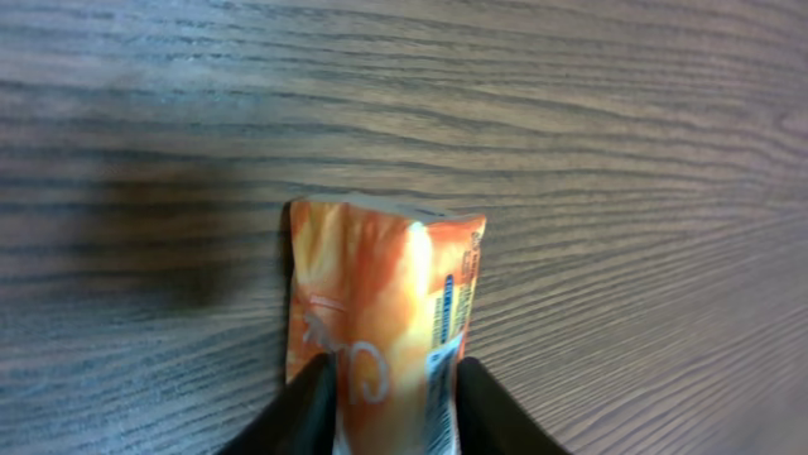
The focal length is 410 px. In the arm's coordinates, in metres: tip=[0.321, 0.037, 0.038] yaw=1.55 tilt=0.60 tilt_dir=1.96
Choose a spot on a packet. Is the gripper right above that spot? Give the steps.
Packet: pixel (385, 252)
Where the gripper would land: (399, 376)
Gap right in the image ≈ -0.008 m
Gap up in the image ≈ 0.033 m
Image right, in the arm's axes = (cos(yaw), sin(yaw)) = (cos(1.55), sin(1.55)) = (0.021, 1.000)
Image up, in the arm's axes = (-sin(yaw), cos(yaw)) = (-1.000, 0.021)
Move = gap right × image right + gap up × image up = -0.008 × (0.021, 1.000) + 0.033 × (-1.000, 0.021) = (-0.033, -0.007) m
Goal = tip + move = (0.321, 0.037) + (-0.033, -0.007) = (0.288, 0.030) m
Length of the move = √((-0.033)² + (-0.007)²) = 0.034 m
Lined up (within 0.02 m)? 0.034 ≥ 0.02, so no
